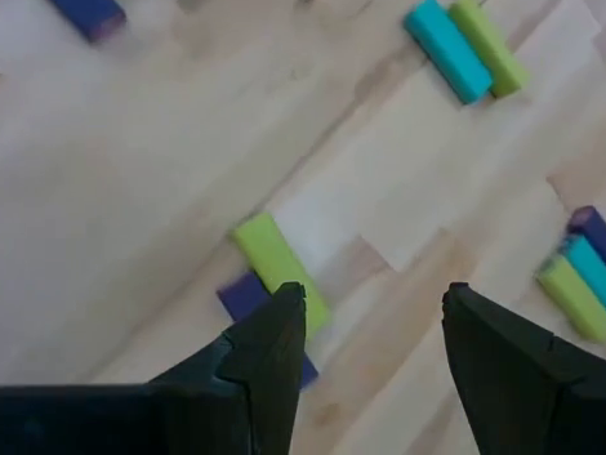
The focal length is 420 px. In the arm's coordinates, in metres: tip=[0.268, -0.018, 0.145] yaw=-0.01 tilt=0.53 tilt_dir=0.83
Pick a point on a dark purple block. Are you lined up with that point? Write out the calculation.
Dark purple block: at (587, 223)
Where the gripper would land: (266, 268)
Gap right in the picture ~ 0.250 m
Gap up in the picture ~ 0.029 m
Picture right, in the arm's axes = (cos(yaw), sin(yaw)) = (cos(-0.01), sin(-0.01)) = (1.000, -0.010)
Picture up, in the arm's axes = (-sin(yaw), cos(yaw)) = (0.010, 1.000)
Move = gap right * picture right + gap up * picture up = 0.250 * (1.000, -0.010) + 0.029 * (0.010, 1.000) = (0.250, 0.027) m
New position = tip + move = (0.268, -0.018) + (0.250, 0.027) = (0.518, 0.009) m
Length of the move = sqrt(0.250**2 + 0.027**2) = 0.251 m
Lined up (within 0.02 m)? 0.251 >= 0.02, so no
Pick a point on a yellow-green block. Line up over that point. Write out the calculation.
Yellow-green block: at (277, 267)
Where the gripper would land: (266, 268)
Gap right in the picture ~ 0.007 m
Gap up in the picture ~ 0.001 m
Picture right, in the arm's axes = (cos(yaw), sin(yaw)) = (cos(-0.01), sin(-0.01)) = (1.000, -0.010)
Picture up, in the arm's axes = (-sin(yaw), cos(yaw)) = (0.010, 1.000)
Move = gap right * picture right + gap up * picture up = 0.007 * (1.000, -0.010) + 0.001 * (0.010, 1.000) = (0.007, 0.001) m
New position = tip + move = (0.268, -0.018) + (0.007, 0.001) = (0.275, -0.017) m
Length of the move = sqrt(0.007**2 + 0.001**2) = 0.007 m
Lined up already (within 0.02 m)? 0.007 < 0.02, so yes
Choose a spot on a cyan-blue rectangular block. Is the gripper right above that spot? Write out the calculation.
Cyan-blue rectangular block: at (430, 25)
Where the gripper would land: (266, 268)
Gap right in the picture ~ 0.109 m
Gap up in the picture ~ 0.163 m
Picture right, in the arm's axes = (cos(yaw), sin(yaw)) = (cos(-0.01), sin(-0.01)) = (1.000, -0.010)
Picture up, in the arm's axes = (-sin(yaw), cos(yaw)) = (0.010, 1.000)
Move = gap right * picture right + gap up * picture up = 0.109 * (1.000, -0.010) + 0.163 * (0.010, 1.000) = (0.111, 0.162) m
New position = tip + move = (0.268, -0.018) + (0.111, 0.162) = (0.379, 0.144) m
Length of the move = sqrt(0.111**2 + 0.162**2) = 0.196 m
Lined up (within 0.02 m)? 0.196 >= 0.02, so no
